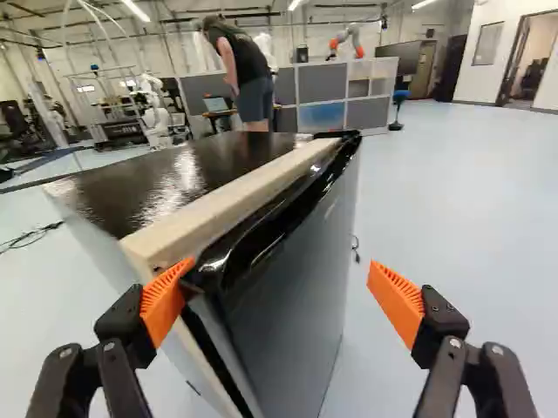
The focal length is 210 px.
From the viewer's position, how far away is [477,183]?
1.996 metres

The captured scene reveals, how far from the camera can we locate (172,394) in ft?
2.365

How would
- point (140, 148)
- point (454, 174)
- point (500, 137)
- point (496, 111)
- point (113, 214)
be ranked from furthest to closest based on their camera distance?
1. point (496, 111)
2. point (140, 148)
3. point (500, 137)
4. point (454, 174)
5. point (113, 214)

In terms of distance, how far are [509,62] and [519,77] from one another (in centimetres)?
55.8

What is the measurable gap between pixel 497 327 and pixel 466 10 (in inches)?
376.96

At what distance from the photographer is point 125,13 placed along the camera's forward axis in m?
4.632

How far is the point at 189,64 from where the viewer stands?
556.3cm

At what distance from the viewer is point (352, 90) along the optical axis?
359.1cm

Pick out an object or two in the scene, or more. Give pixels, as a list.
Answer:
- fridge door [284, 287]

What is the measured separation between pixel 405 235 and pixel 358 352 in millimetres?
911

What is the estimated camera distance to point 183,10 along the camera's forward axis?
5.075m

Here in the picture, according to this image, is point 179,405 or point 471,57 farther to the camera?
point 471,57

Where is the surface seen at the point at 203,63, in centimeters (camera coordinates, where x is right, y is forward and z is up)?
(-136.0, 326.7, 249.0)

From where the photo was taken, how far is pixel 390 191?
2.012m

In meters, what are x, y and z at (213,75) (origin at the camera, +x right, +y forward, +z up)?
(-0.968, 2.631, 1.842)

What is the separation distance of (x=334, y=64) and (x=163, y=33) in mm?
4753

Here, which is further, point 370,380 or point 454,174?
point 454,174

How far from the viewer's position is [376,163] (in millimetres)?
2702
